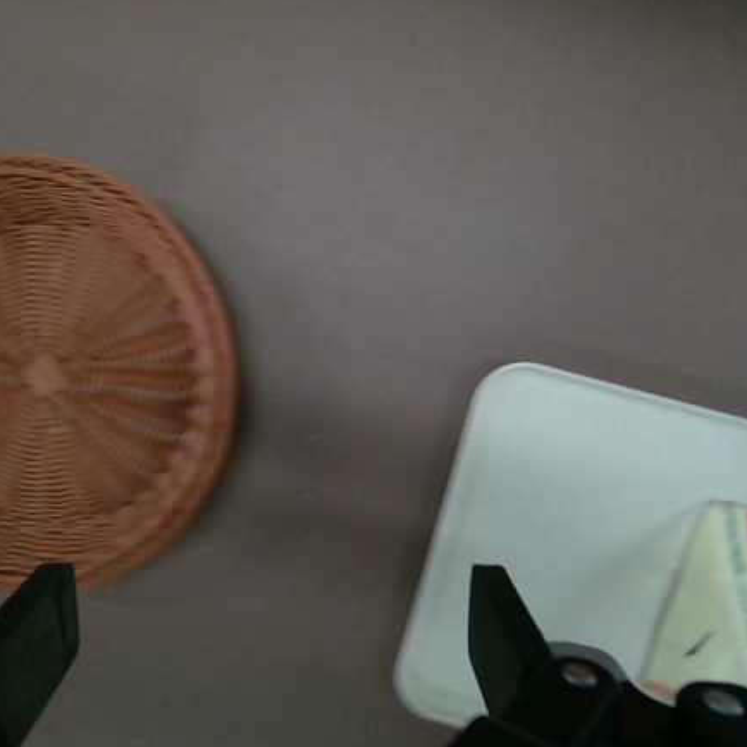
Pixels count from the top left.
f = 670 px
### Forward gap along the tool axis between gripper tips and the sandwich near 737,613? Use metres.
For the fingertips to be even with the sandwich near 737,613, the arm must advance 0.226 metres.

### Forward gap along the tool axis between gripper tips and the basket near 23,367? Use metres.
For the fingertips to be even with the basket near 23,367, the arm must advance 0.318 metres.

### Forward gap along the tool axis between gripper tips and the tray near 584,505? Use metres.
For the fingertips to be even with the tray near 584,505, the arm must advance 0.285 metres.

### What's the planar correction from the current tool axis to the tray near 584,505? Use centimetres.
To line the gripper up with the tray near 584,505 in its own frame, it should move 19.1 centimetres right and 9.8 centimetres down.

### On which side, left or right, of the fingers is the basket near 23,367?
The side of the gripper that the basket near 23,367 is on is the left.

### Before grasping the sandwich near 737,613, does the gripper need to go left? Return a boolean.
false

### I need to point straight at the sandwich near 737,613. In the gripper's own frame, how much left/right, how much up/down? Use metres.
The sideways and vertical offset from the gripper's axis to the sandwich near 737,613 is 0.268 metres right and 0.146 metres down.

